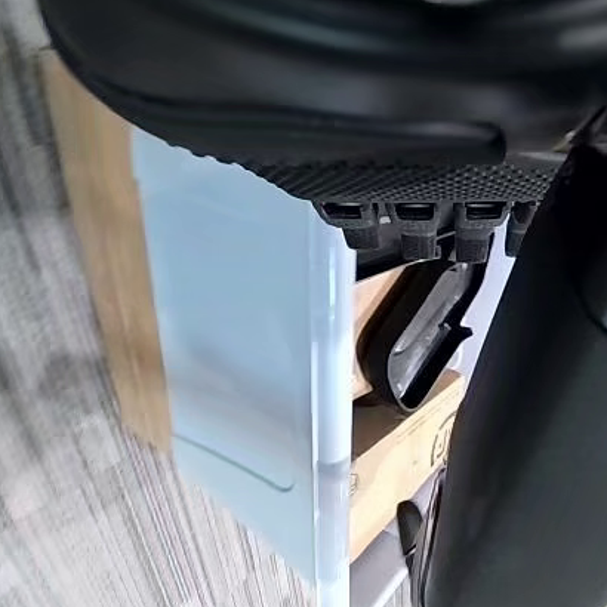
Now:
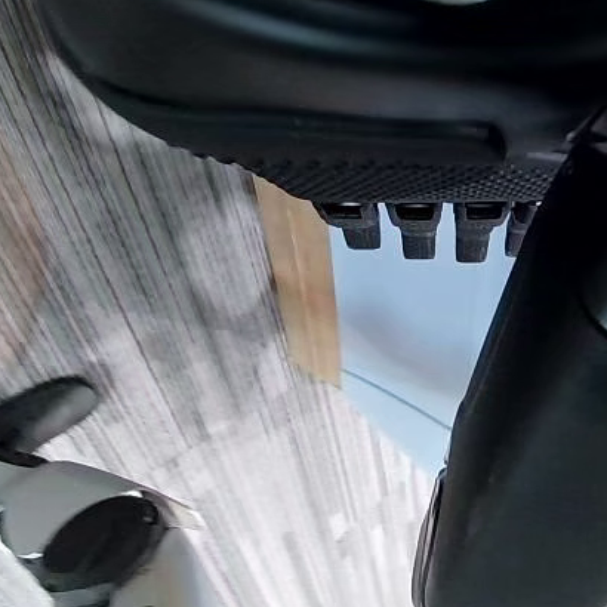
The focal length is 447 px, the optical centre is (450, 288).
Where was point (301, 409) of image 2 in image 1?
[138, 482]
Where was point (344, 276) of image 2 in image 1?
[170, 332]
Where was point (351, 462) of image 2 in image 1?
[207, 538]
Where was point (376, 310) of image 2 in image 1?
[203, 368]
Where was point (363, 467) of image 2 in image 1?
[222, 541]
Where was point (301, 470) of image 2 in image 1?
[140, 553]
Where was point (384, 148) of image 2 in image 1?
on the gripper
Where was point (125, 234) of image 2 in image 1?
out of view
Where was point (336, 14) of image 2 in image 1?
on the gripper
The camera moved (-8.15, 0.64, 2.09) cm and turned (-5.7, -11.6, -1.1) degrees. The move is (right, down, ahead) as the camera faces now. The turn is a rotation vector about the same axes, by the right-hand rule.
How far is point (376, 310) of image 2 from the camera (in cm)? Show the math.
Same point in image 1: (203, 368)
Lens distortion: small
Without the rotation = (203, 368) rotated by (5.7, 11.6, 1.1) degrees = (312, 314)
Parallax in x = 312 - 376 = -64 px
Pixels from centre = 312 - 450 = -138 px
Depth = (focal length · move right - pixels from centre · move ahead) / parallax = (447 · (-8.15) - (-138) · 2.09) / (-64) = (-3643.05 - (-288.42)) / (-64) = -3354.63 / (-64) = 52.4 cm
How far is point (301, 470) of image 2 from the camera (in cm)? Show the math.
Same point in image 1: (140, 553)
Lens distortion: small
Without the rotation = (140, 553) rotated by (5.7, 11.6, 1.1) degrees = (266, 468)
Parallax in x = 266 - 301 = -35 px
Pixels from centre = 266 - 450 = -184 px
Depth = (focal length · move right - pixels from centre · move ahead) / parallax = (447 · (-8.15) - (-184) · 2.09) / (-35) = (-3643.05 - (-384.56)) / (-35) = -3258.49 / (-35) = 93.1 cm
